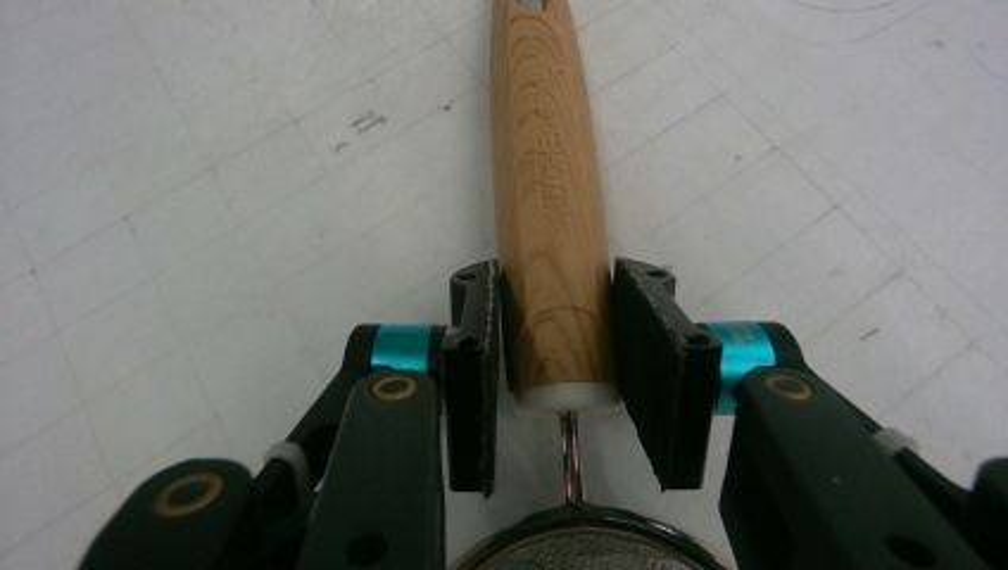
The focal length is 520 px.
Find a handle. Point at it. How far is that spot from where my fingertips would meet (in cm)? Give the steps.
Where the fingertips would meet: pixel (544, 314), depth ~ 11.2 cm
Handle: pixel (550, 219), depth ~ 9.2 cm
Forward = object depth - fingertip depth = 9.2 - 11.2 = -2.0 cm
Right of the fingertips ~ 0.0 cm
Down from the fingertips ~ -1.8 cm
Total distance = sqrt(forward**2 + right**2 + down**2) = sqrt((-2.0)**2 + 0.0**2 + (-1.8)**2) = 2.7 cm
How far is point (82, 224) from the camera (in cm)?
12.7
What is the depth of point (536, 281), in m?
0.09
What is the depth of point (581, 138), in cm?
10.0
